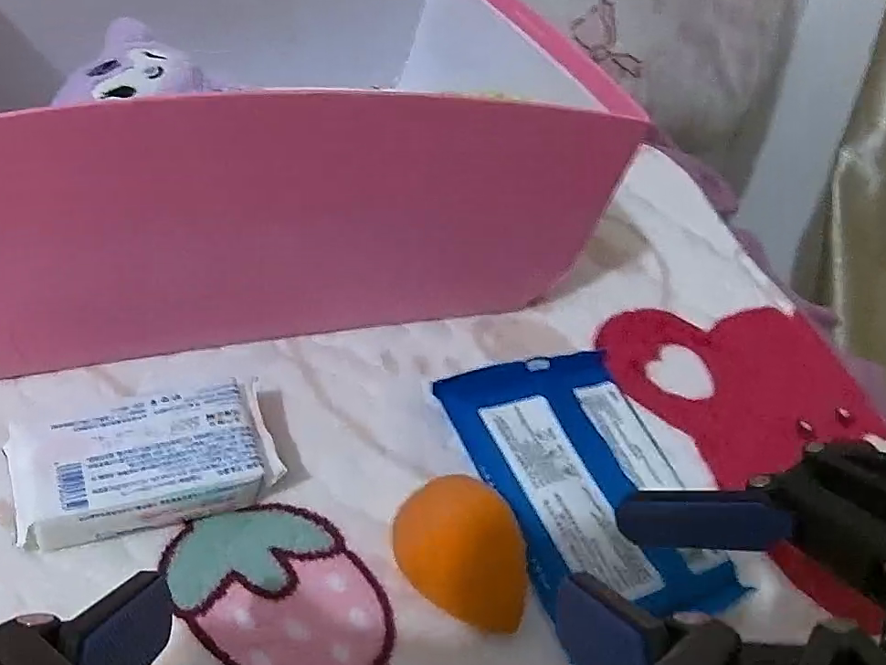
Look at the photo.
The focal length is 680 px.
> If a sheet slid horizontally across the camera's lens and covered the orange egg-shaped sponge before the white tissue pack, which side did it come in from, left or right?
right
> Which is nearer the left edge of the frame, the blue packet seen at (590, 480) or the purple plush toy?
the purple plush toy
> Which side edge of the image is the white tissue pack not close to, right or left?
right
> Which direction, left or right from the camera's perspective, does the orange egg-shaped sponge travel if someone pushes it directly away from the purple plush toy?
right
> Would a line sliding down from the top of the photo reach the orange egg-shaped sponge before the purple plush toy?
no
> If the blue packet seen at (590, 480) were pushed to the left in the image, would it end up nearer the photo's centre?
yes
